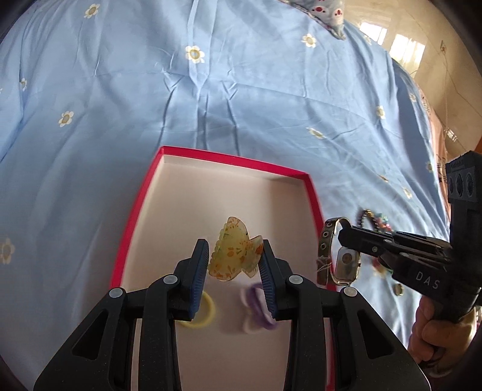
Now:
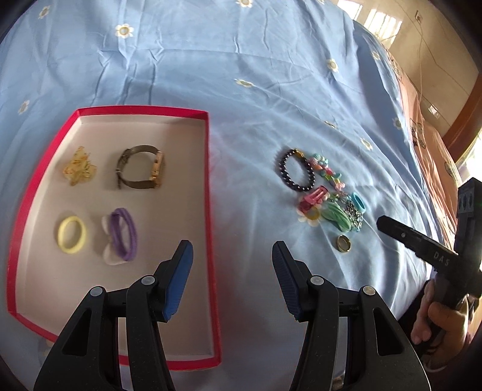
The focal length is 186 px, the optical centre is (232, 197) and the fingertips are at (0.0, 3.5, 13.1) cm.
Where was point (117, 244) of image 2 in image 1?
[260, 316]
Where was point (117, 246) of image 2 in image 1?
[261, 318]
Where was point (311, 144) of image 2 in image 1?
[376, 203]
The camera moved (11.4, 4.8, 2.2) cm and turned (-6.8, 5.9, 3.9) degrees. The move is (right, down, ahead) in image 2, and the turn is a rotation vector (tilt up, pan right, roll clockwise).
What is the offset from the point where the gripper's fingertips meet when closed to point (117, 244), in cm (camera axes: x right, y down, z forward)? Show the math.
In image 1: (260, 316)
Lens distortion: too large to triangulate
Depth ≈ 13.5 cm
Right of the camera ≈ -9.9 cm
Down from the camera ≈ 4.1 cm
From the fingertips = (right, down, depth) - fingertips = (-9.9, 4.1, 13.5) - (0.0, 3.5, 13.1) = (-9.9, 0.6, 0.4) cm
Between the fingers? no
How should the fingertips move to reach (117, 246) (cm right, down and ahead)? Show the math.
In image 1: (261, 318)
Lens distortion: too large to triangulate
Depth ≈ 13.5 cm
Right of the camera ≈ -9.9 cm
Down from the camera ≈ 4.2 cm
From the fingertips = (right, down, depth) - fingertips = (-9.9, 4.2, 13.5) - (0.0, 3.5, 13.1) = (-9.9, 0.7, 0.4) cm
Between the fingers? no
